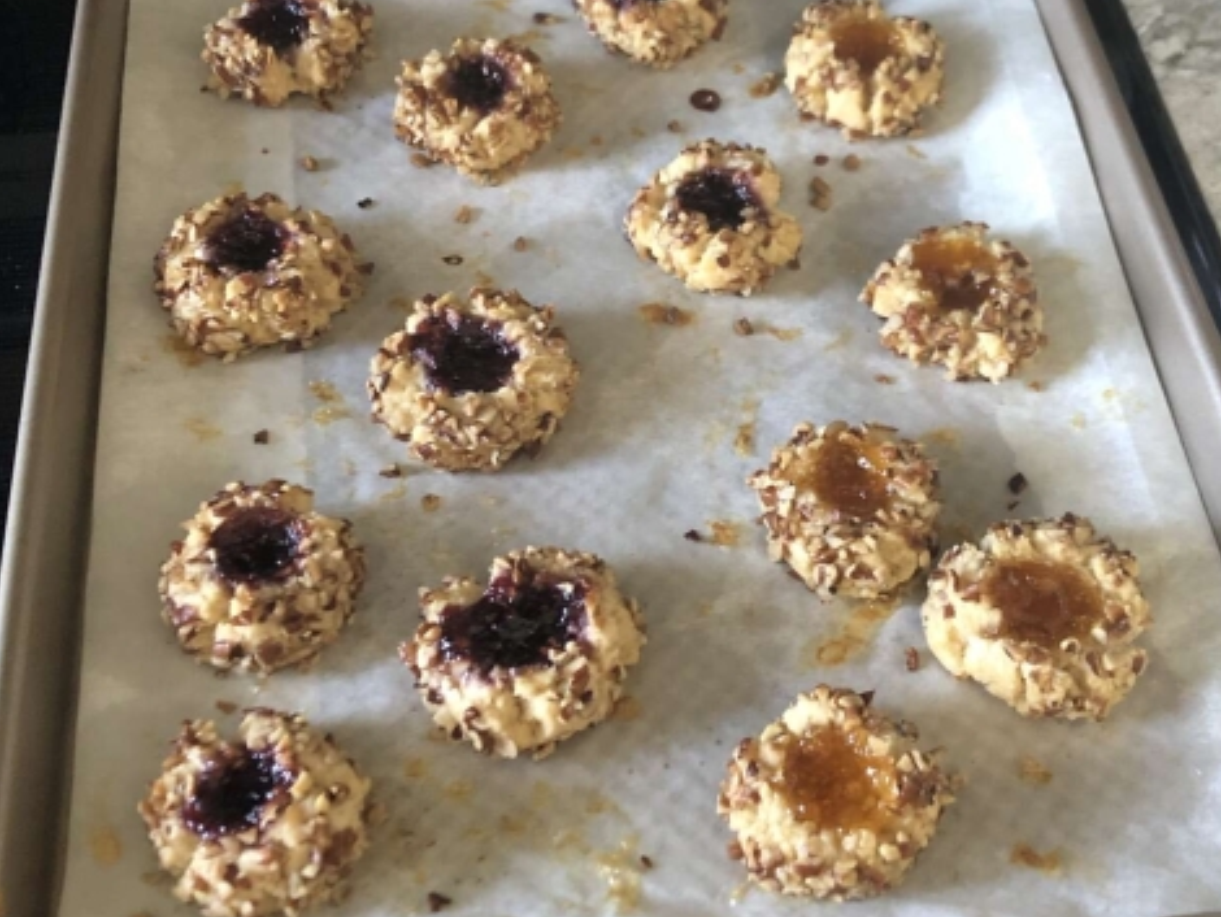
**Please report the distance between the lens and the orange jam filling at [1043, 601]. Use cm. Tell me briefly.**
Depth: 58.2 cm.

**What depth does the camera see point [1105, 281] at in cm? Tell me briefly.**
About 64.8 cm from the camera.

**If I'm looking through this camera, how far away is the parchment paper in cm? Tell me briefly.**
The parchment paper sits about 62.2 cm away.

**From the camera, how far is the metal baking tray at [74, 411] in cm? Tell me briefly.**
I'd estimate 61.0 cm.

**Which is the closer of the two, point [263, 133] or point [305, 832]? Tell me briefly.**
Closer: point [305, 832]

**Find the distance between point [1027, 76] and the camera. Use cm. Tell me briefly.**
Maybe 68.9 cm.

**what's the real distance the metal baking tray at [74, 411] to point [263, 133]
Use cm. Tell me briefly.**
About 11.3 cm.

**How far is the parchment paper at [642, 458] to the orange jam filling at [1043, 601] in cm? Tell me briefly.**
The distance is about 11.4 cm.

